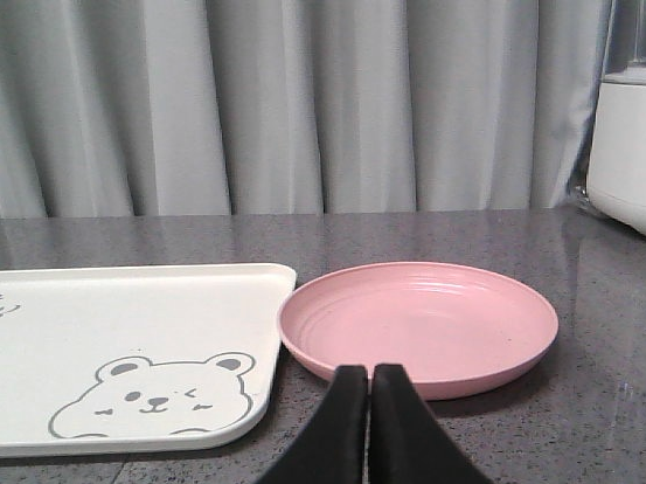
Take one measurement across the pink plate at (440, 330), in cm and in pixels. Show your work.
True span ≈ 18.7 cm
Edges: (280, 330), (556, 330)
Apparent span = 556 − 280 = 276 px
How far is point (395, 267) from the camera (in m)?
0.51
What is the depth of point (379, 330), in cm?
43.8
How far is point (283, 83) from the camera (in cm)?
75.3
